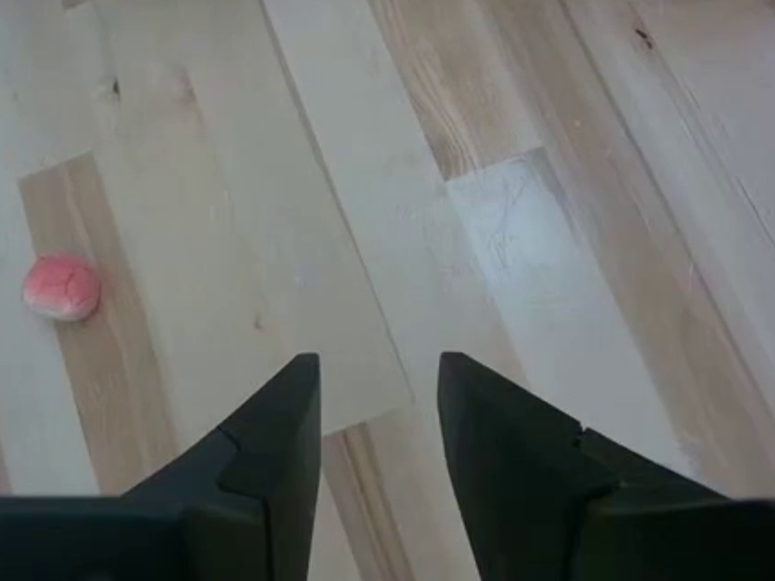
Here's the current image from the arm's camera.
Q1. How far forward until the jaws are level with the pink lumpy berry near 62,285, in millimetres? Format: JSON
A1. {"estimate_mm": 122}

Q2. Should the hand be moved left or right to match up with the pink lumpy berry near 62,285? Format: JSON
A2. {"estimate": "left"}

